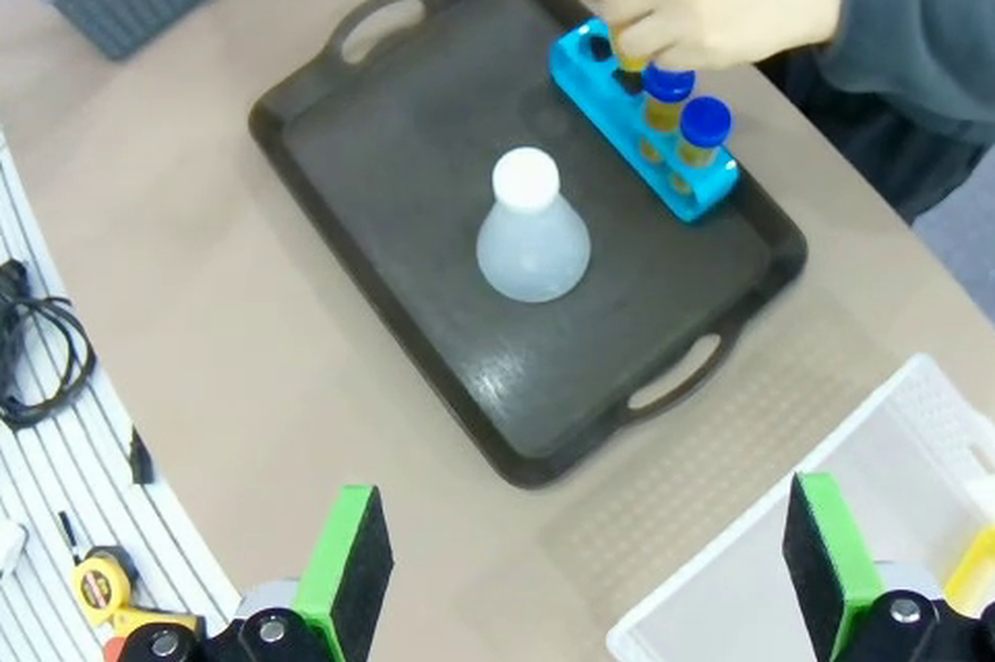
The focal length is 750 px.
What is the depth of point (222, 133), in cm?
60.1
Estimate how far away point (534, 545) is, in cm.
51.3
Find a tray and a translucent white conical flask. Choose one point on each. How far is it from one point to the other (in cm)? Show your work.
Tray: at (383, 143), depth ≈ 59.4 cm
Translucent white conical flask: at (530, 249), depth ≈ 49.8 cm
Difference in the image plane ≈ 15.6 cm
Depth difference = 59.4 - 49.8 = 9.6 cm
Distance = sqrt(difference in the image plane^2 + depth difference^2) = sqrt(15.6^2 + 9.6^2) = 18.3 cm
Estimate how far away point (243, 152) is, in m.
0.596
